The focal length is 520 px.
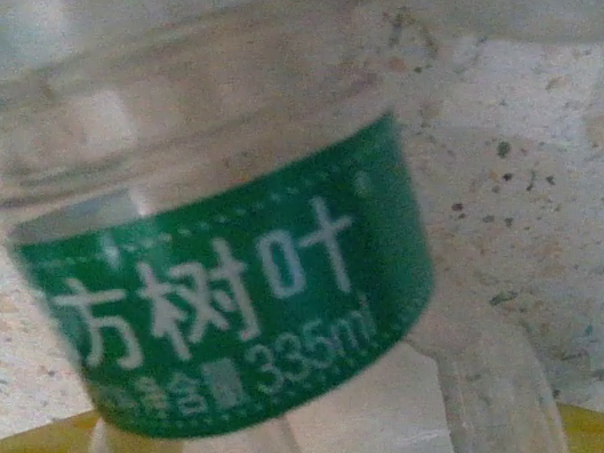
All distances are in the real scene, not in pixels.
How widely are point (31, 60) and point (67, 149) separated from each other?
0.013 meters

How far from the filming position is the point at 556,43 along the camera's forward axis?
0.236 feet

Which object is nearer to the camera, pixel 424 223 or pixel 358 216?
pixel 358 216

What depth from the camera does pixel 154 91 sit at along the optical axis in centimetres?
7.3

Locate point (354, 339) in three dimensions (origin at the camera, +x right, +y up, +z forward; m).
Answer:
(0.007, -0.014, 0.065)

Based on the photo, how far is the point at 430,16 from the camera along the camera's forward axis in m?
0.073

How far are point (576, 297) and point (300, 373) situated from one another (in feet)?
0.182

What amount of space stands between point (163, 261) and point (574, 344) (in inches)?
3.00

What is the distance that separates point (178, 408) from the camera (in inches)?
2.54

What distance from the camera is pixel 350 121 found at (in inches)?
2.91

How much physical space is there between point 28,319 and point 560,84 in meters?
0.103

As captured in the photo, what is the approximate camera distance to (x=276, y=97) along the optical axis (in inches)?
2.90

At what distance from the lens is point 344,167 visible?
0.210 feet

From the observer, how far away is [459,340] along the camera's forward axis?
92 mm

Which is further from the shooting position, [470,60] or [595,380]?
[595,380]

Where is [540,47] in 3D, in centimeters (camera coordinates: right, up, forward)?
(3.4, 2.6, 7.3)

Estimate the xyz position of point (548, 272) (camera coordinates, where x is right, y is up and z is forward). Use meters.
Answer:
(0.043, -0.008, 0.087)

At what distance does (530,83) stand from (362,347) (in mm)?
46

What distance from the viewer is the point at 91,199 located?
0.067m
